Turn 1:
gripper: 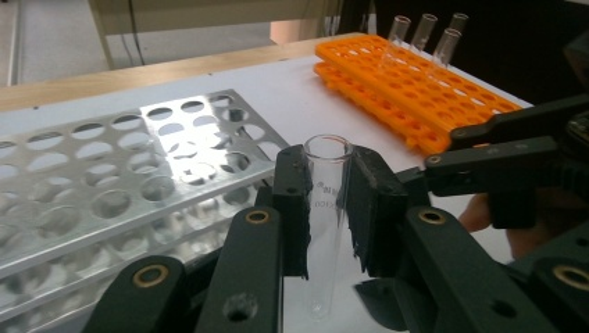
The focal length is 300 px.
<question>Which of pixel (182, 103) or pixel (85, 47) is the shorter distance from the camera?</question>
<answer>It's pixel (182, 103).</answer>
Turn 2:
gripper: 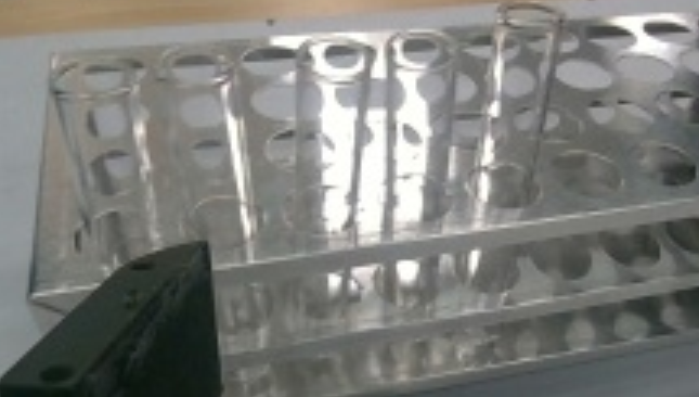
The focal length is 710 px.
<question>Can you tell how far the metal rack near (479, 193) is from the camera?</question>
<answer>The depth is 175 millimetres.</answer>
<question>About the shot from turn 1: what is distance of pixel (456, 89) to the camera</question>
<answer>354 millimetres.</answer>
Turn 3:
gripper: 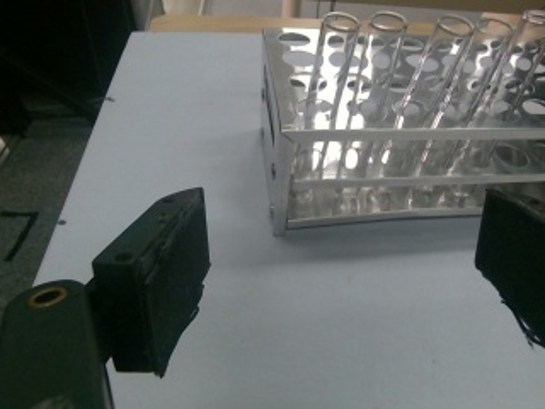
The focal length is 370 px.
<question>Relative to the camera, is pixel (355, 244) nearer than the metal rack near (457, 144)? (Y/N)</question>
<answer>N.</answer>
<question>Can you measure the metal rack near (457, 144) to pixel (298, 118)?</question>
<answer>Around 81 millimetres, point to point.</answer>
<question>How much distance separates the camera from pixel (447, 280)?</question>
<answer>The camera is 191 millimetres from pixel (447, 280).</answer>
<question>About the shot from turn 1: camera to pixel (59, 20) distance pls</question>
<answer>Looks like 2200 millimetres.</answer>
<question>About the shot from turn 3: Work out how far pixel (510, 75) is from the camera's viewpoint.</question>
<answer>It's about 196 millimetres away.</answer>
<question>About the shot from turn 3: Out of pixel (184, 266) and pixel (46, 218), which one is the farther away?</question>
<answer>The more distant is pixel (46, 218).</answer>
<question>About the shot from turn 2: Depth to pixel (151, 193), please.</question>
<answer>It's about 172 millimetres away.</answer>
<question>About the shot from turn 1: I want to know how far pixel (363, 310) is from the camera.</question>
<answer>Approximately 201 millimetres.</answer>
